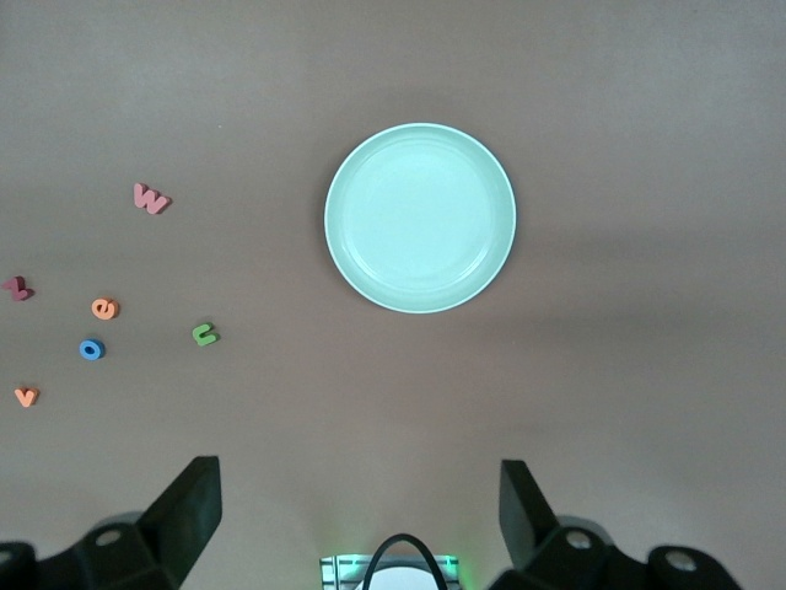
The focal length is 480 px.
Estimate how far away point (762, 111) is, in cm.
47.9
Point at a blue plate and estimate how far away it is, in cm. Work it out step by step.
Location: (421, 205)
Endpoints: (324, 218), (515, 218)
Size in pixels = 515 - 324 = 191 px
True size: about 19.8 cm
Distance = focal length * true size / size in pixels = 480 * 19.8 / 191 = 49.8 cm
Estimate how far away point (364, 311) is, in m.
0.55
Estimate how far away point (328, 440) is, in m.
0.61
